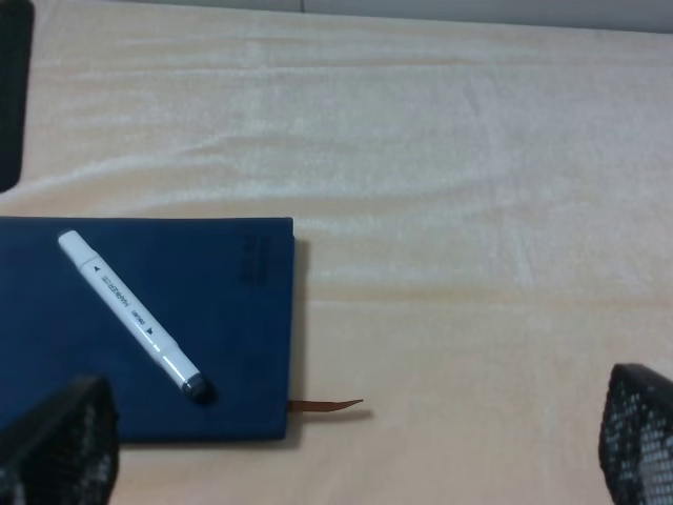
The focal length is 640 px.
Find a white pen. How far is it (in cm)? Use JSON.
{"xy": [118, 297], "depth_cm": 38.9}
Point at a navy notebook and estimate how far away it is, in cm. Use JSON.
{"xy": [213, 278], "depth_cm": 41.6}
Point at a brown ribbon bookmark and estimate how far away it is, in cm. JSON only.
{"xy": [296, 405], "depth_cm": 37.2}
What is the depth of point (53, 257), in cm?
42.7
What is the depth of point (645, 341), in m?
0.41
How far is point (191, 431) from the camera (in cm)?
35.8
